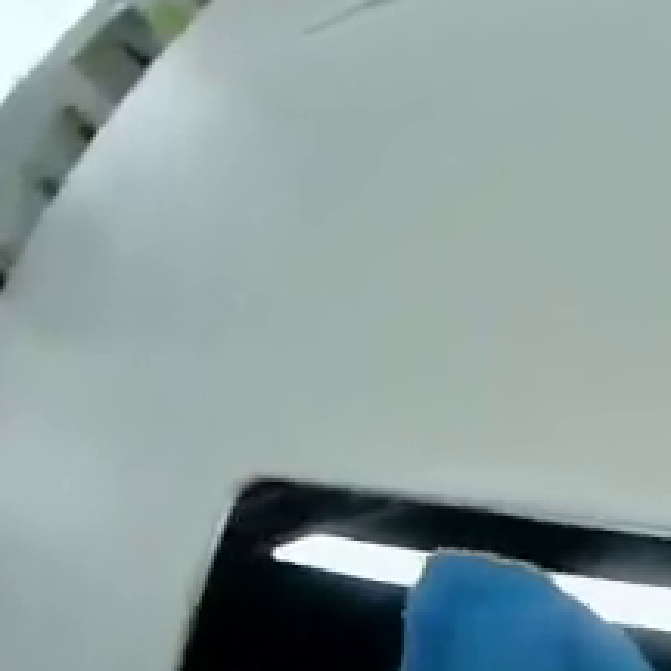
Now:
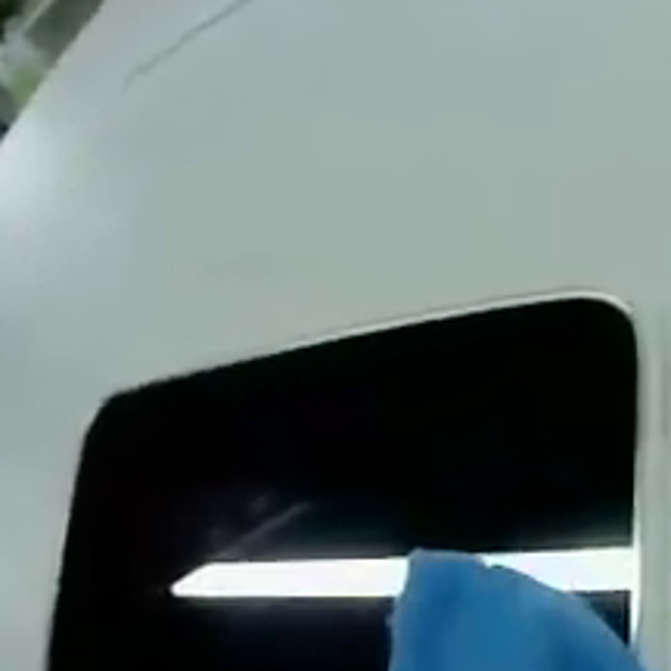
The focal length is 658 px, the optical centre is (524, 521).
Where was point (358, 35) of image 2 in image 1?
[624, 50]
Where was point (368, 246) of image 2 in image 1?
[668, 375]
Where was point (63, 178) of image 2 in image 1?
[213, 132]
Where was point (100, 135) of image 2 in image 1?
[263, 90]
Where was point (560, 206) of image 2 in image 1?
out of view
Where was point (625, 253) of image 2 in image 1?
out of view
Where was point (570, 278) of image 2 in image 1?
out of view
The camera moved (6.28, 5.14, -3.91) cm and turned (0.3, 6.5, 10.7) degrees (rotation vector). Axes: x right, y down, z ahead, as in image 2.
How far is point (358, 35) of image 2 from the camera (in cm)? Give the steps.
Same point in image 1: (624, 50)
Lens distortion: too large to triangulate
Depth ≈ 25.5 cm
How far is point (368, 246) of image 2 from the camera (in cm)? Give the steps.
Same point in image 1: (668, 375)
Lens distortion: too large to triangulate
Depth ≈ 20.2 cm
